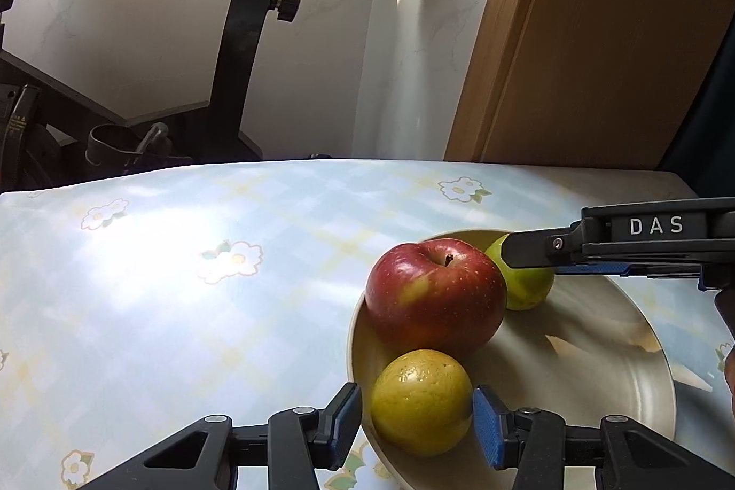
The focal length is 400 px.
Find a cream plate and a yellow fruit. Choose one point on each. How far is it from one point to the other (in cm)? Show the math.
Cream plate: at (584, 357), depth ≈ 23.9 cm
Yellow fruit: at (421, 403), depth ≈ 14.6 cm
Offset in the image plane ≈ 10.5 cm
Depth offset = 23.9 - 14.6 = 9.3 cm
Distance = sqrt(offset in the image plane^2 + depth offset^2) = sqrt(10.5^2 + 9.3^2) = 14.0 cm
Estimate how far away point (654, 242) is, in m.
0.127
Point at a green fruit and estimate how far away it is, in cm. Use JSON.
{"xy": [528, 287], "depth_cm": 22.2}
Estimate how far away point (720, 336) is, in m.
0.287
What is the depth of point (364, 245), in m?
0.271
